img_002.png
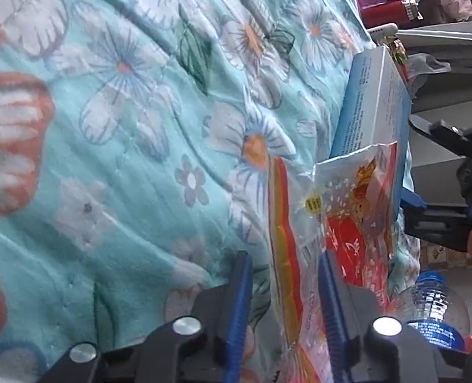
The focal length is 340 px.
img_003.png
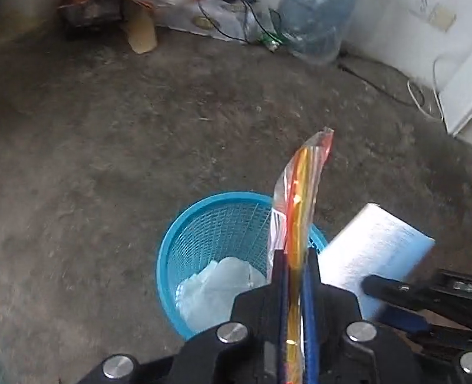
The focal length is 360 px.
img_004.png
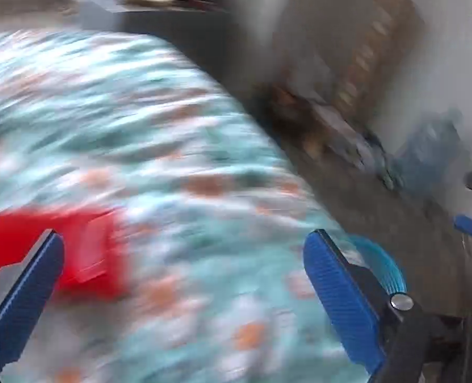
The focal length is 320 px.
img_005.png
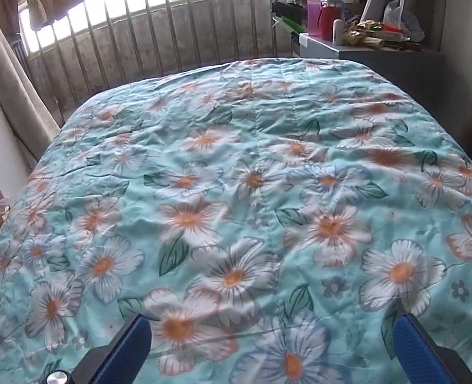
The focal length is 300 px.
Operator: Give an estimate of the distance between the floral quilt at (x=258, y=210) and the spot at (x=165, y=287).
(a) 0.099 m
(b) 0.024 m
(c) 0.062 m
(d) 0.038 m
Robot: (a) 0.099 m
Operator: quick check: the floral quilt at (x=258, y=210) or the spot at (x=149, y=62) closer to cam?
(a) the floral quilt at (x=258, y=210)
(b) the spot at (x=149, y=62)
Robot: (a) the floral quilt at (x=258, y=210)
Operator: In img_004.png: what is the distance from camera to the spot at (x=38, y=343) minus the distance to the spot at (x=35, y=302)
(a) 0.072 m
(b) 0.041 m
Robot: (a) 0.072 m
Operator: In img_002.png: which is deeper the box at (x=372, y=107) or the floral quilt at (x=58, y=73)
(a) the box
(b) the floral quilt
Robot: (a) the box
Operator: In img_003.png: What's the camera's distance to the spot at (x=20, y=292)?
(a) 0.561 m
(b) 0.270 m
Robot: (a) 0.561 m
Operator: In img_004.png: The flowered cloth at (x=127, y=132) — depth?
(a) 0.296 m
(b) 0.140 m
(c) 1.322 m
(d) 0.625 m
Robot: (a) 0.296 m
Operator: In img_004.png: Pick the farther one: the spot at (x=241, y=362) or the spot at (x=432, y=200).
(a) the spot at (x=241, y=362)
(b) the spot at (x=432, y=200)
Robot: (b) the spot at (x=432, y=200)
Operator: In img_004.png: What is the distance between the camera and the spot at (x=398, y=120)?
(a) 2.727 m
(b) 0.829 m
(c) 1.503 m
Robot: (c) 1.503 m
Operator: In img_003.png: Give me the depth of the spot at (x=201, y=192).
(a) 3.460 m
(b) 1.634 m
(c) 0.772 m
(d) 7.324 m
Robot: (c) 0.772 m
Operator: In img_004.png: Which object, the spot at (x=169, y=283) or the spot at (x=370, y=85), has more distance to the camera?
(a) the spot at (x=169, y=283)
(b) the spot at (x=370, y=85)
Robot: (b) the spot at (x=370, y=85)
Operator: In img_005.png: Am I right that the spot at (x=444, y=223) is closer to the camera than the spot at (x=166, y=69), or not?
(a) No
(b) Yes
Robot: (b) Yes
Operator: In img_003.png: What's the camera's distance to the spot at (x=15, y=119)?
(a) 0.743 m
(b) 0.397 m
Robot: (a) 0.743 m
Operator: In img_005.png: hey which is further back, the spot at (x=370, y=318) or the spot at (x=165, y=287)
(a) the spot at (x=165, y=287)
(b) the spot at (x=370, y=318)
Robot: (a) the spot at (x=165, y=287)
